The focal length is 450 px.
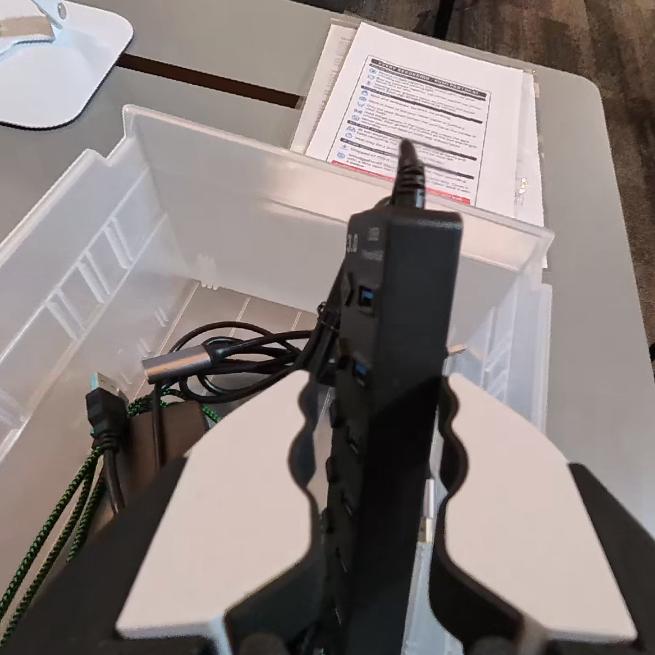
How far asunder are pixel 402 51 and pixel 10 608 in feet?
1.808

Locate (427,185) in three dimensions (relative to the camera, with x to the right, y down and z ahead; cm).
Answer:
(8.8, -11.3, 39.5)

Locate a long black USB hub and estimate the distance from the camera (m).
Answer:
(386,389), 0.125 m

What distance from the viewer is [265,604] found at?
62 mm

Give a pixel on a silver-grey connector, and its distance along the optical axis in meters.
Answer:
[186, 360], 0.234 meters

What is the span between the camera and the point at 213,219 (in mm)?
276

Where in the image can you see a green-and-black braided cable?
(17, 582)

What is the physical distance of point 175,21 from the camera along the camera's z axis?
1.629 feet

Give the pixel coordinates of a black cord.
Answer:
(408, 177)

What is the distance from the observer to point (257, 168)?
0.801 feet

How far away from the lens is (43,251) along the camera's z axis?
0.665 ft

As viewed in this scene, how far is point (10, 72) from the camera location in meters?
0.422

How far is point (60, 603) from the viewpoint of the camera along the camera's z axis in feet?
0.212

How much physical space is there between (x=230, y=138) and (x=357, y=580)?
204 millimetres

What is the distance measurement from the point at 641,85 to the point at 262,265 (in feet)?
8.194

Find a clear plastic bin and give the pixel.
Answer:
[17, 308]

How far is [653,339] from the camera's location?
122.6 centimetres

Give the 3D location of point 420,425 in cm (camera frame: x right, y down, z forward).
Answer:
(2.8, 3.0, 12.8)

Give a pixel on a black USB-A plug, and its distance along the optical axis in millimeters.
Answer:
(107,404), 219 millimeters
